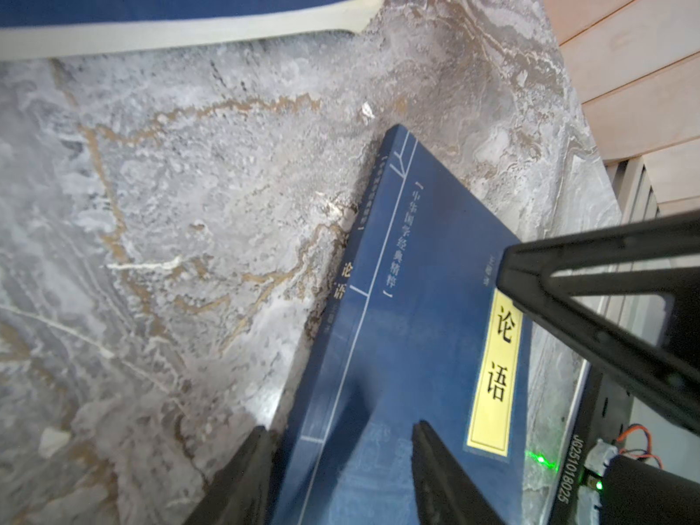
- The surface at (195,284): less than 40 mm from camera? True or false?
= False.
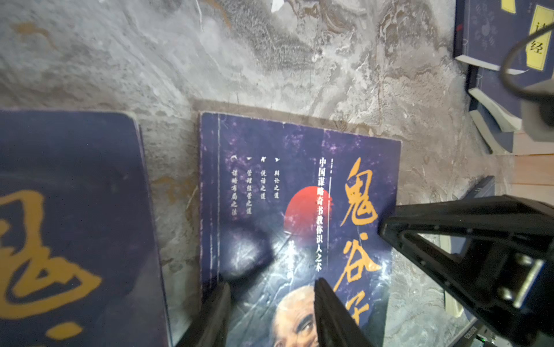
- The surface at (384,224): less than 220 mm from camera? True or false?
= True.
